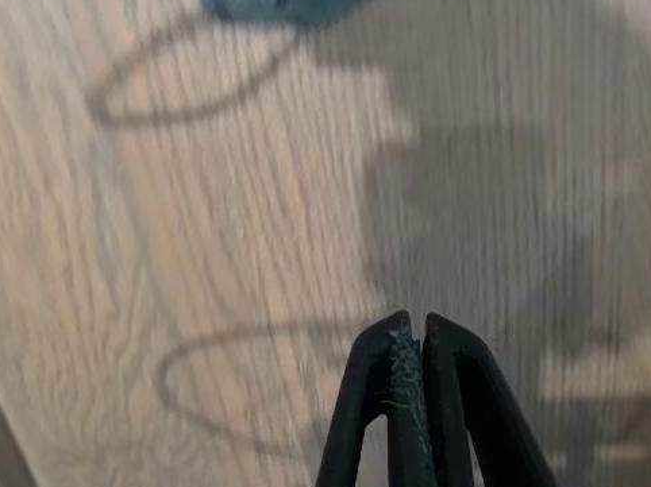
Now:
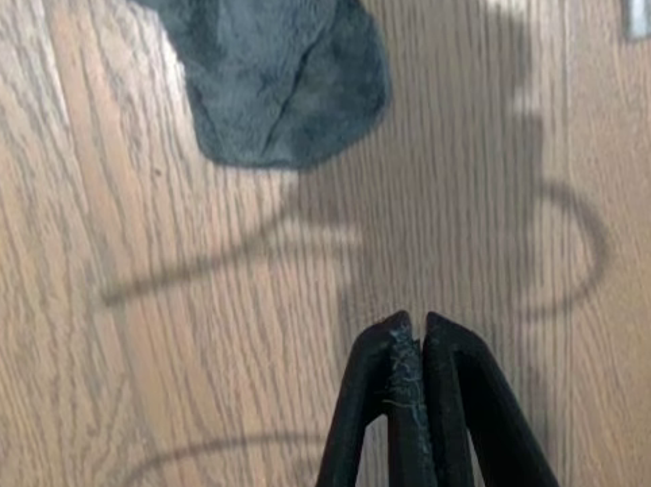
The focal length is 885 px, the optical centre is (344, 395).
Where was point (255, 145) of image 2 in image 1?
[265, 2]
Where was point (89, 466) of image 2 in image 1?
[112, 352]
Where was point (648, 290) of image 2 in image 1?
out of view
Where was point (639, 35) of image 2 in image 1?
out of view
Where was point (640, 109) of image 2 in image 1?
out of view
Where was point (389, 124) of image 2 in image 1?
out of view
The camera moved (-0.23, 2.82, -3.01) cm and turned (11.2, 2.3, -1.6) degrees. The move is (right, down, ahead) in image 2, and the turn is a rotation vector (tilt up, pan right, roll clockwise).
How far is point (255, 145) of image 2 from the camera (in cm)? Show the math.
Match in image 1: (265, 2)
Lens distortion: small
Without the rotation = (265, 2) rotated by (-11.2, -2.3, 1.6) degrees = (243, 191)
Shift in y = 191 - 145 = 46 px
Pixels from centre = 191 - 395 = -204 px
Depth = (focal length × move down - pixels from centre × move ahead) / shift = (885 × 2.82 - (-204) × (-3.01)) / 46 = (2495.7 - 614.04) / 46 = 1881.66 / 46 = 40.9 cm
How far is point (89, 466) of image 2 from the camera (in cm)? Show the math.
Match in image 1: (112, 352)
Lens distortion: small
Without the rotation = (112, 352) rotated by (-11.2, -2.3, 1.6) degrees = (70, 519)
Shift in y = 519 - 466 = 53 px
Pixels from centre = 519 - 395 = 124 px
Depth = (focal length × move down - pixels from centre × move ahead) / shift = (885 × 2.82 - 124 × (-3.01)) / 53 = (2495.7 - (-373.24)) / 53 = 2868.94 / 53 = 54.1 cm
